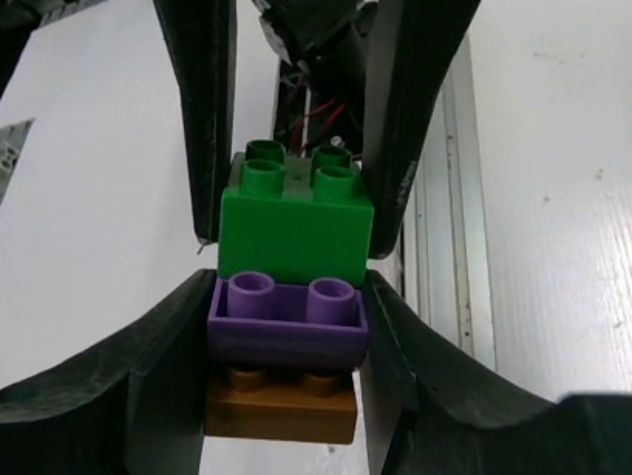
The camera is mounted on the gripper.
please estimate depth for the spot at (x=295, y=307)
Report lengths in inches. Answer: 5.1 inches.
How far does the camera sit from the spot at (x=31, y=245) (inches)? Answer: 26.5 inches.
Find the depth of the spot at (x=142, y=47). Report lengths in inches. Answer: 30.7 inches.
